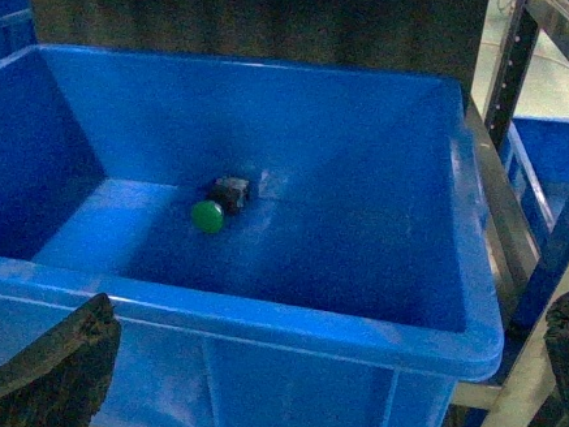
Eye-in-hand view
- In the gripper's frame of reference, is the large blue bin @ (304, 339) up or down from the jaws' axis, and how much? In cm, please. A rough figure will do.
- It's 11 cm down.
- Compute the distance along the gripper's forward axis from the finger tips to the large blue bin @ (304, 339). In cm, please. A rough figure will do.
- Roughly 10 cm ahead of the tips.
